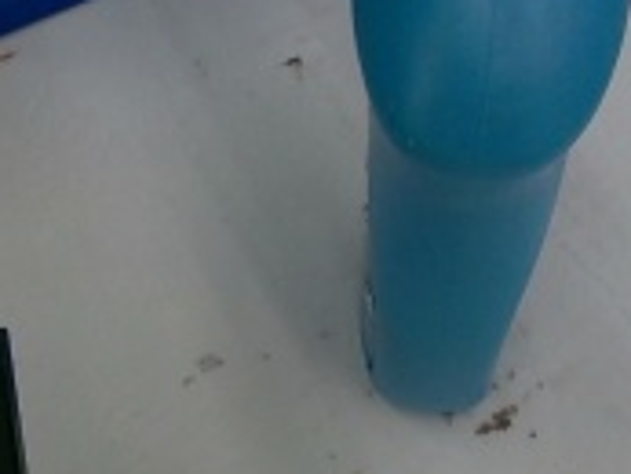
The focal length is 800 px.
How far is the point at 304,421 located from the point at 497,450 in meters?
0.066

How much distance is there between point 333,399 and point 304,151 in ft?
0.354

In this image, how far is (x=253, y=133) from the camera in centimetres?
33.6

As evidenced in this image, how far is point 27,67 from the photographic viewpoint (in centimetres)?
36.4

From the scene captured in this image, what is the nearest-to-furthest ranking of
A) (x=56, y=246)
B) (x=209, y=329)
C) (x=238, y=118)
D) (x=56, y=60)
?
(x=209, y=329), (x=56, y=246), (x=238, y=118), (x=56, y=60)

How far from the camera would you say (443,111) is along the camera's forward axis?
0.145 m

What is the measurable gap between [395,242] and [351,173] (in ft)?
0.439

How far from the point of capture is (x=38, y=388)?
282mm

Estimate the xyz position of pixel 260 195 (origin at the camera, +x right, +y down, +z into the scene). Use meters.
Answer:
(-0.022, -0.016, 0.319)

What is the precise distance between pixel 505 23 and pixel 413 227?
0.178 feet

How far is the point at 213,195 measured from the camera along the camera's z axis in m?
0.321

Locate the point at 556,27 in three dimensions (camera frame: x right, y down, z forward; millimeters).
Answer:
(41, -36, 140)

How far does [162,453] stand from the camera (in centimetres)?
26.6

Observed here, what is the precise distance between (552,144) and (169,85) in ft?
0.772

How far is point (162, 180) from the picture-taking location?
326 mm

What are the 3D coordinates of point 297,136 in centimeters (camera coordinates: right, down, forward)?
(-0.8, -4.1, 33.4)

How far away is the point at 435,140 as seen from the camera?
0.148 m

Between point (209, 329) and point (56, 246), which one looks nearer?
point (209, 329)

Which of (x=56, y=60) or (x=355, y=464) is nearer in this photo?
(x=355, y=464)

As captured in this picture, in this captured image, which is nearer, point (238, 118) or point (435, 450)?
point (435, 450)

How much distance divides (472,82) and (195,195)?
194mm

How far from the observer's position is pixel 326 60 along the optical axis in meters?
0.355

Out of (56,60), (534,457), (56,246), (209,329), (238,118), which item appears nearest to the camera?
(534,457)
